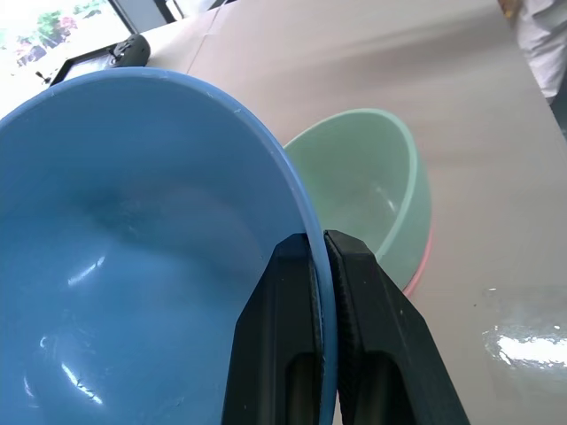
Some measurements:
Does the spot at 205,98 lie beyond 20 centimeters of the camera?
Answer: nope
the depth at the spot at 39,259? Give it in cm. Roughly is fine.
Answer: about 14 centimeters
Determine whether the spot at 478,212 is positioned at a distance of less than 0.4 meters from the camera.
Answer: yep
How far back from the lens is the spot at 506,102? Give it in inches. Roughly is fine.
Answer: about 10 inches
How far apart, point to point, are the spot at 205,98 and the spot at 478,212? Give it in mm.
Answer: about 193 millimeters
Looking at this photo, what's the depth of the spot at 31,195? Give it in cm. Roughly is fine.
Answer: about 13 centimeters
